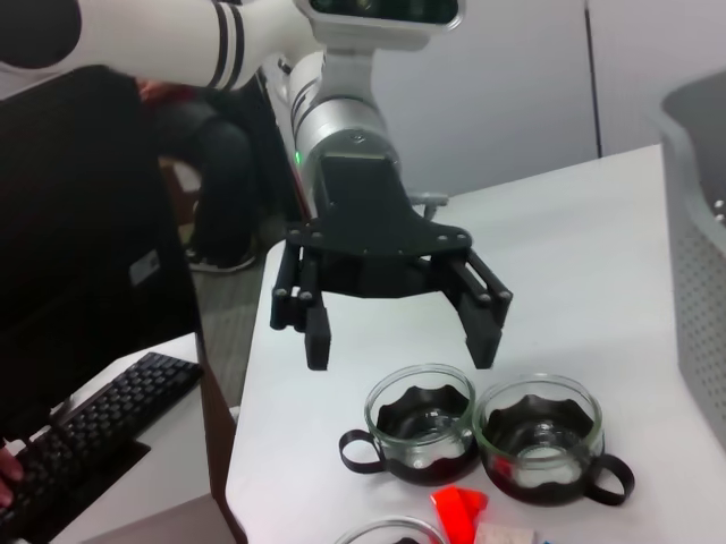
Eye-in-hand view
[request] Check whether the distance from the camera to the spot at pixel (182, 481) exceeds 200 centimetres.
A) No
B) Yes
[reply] A
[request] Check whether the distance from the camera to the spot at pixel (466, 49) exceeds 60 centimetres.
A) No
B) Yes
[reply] B
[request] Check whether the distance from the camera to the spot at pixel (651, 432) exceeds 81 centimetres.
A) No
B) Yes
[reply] A
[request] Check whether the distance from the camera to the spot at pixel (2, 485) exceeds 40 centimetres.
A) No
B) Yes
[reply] B
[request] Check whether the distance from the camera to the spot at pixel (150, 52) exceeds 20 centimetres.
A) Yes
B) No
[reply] A
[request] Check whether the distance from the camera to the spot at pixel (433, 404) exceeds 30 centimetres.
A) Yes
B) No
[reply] A
